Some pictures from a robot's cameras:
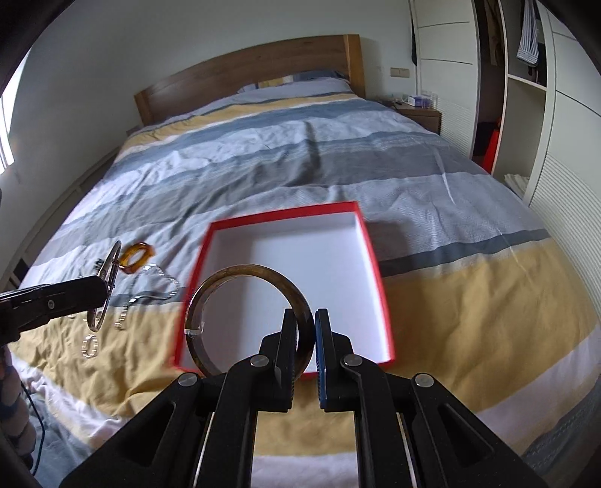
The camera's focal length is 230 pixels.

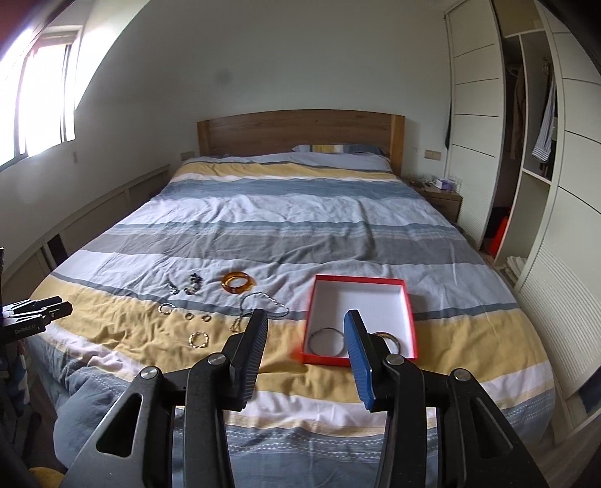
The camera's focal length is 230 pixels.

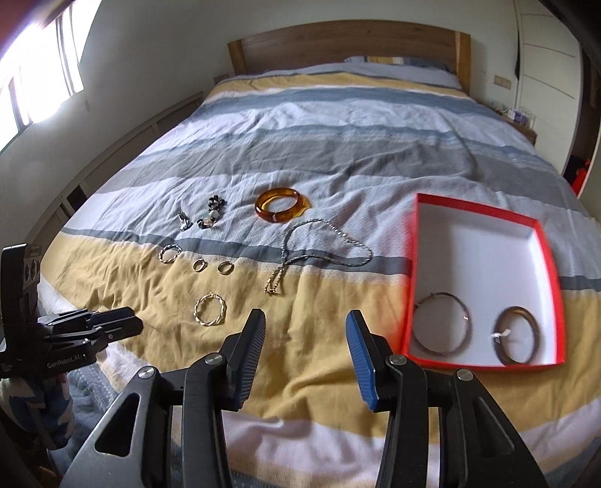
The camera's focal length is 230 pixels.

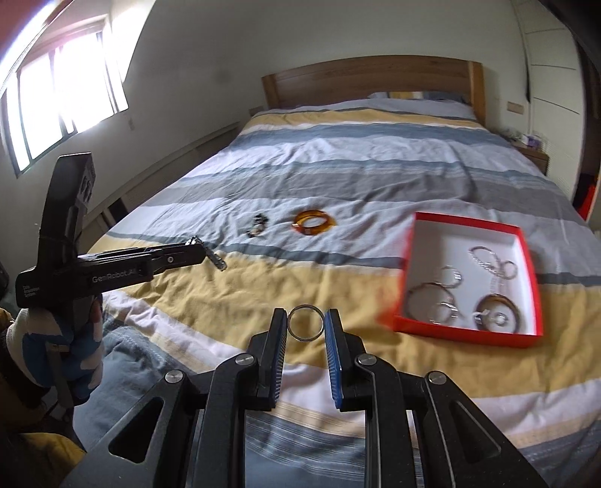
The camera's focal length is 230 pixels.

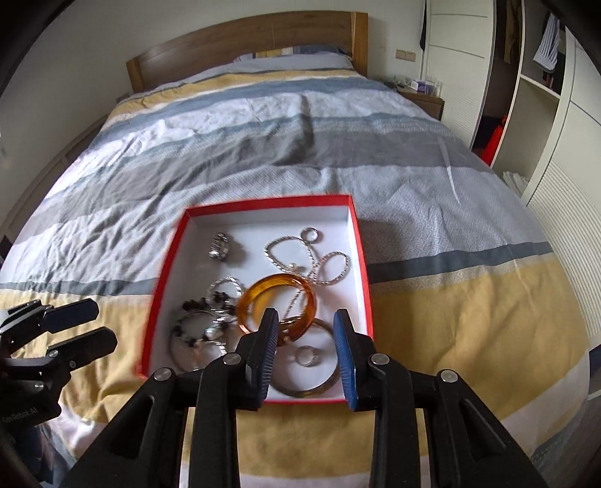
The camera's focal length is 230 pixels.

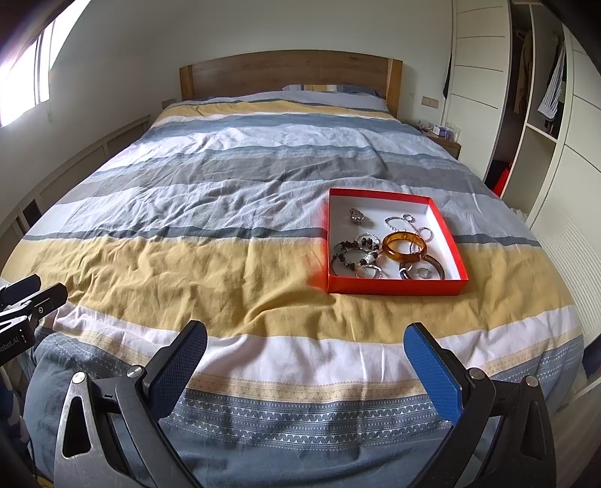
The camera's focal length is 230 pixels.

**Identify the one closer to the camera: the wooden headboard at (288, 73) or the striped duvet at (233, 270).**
The striped duvet.

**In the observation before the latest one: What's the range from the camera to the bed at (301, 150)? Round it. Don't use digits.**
Thirty-seven centimetres.

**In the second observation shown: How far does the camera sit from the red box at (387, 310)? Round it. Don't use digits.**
Forty-eight centimetres.

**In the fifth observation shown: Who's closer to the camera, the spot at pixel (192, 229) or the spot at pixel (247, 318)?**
The spot at pixel (247, 318).

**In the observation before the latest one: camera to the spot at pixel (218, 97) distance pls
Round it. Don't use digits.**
Seventy-nine centimetres.

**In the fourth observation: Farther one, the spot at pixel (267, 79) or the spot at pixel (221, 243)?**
The spot at pixel (267, 79).

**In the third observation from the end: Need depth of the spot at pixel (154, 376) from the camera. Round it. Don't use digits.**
Twenty-four centimetres.

